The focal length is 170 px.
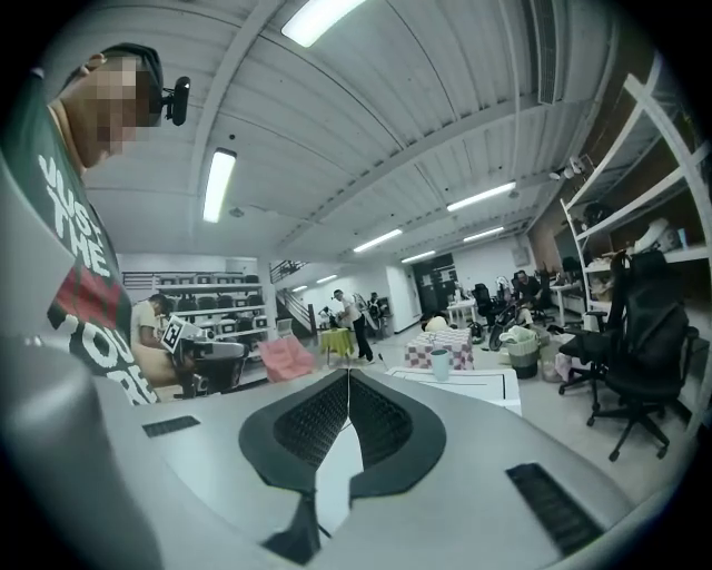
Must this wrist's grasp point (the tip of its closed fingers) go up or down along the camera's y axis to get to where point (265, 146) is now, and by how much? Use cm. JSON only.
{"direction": "up", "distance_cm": 155.0}

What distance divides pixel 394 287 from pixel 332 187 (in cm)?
363.9

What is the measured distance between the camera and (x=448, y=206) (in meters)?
2.546

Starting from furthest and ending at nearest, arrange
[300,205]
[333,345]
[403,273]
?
[403,273]
[333,345]
[300,205]

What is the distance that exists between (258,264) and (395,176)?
3260 mm

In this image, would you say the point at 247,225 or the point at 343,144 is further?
the point at 247,225

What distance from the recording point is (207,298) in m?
2.387

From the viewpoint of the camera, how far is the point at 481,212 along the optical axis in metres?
3.502

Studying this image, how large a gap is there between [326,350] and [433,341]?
2.523 m

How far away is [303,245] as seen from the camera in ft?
13.806

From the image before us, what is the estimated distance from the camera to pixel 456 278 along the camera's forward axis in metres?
4.824

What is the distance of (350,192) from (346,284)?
322.7cm

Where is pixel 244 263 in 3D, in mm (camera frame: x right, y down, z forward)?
(-3224, -675, 4463)

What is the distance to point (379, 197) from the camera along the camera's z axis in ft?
9.011

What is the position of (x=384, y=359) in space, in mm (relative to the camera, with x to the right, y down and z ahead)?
(644, 1524, 3340)

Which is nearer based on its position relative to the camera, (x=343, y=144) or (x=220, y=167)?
(x=220, y=167)

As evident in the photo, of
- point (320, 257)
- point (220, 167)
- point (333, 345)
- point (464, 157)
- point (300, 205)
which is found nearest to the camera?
point (220, 167)

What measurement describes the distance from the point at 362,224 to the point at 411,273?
106.09 inches

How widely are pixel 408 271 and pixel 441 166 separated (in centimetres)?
367.0

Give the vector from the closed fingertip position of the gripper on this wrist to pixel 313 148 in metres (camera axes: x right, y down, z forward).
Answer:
(-0.448, -1.605, 1.465)

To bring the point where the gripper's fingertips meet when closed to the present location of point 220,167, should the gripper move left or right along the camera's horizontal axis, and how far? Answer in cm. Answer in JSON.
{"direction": "left", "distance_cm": 119.5}

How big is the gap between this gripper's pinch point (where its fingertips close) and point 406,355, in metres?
1.809

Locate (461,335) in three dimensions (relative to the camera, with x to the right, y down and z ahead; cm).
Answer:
(115.3, 53.1, 159.6)

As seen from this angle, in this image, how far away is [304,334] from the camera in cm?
520.2

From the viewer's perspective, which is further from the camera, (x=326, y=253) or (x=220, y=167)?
(x=326, y=253)

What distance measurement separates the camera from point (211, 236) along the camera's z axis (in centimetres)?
266.9

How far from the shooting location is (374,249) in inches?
206.24
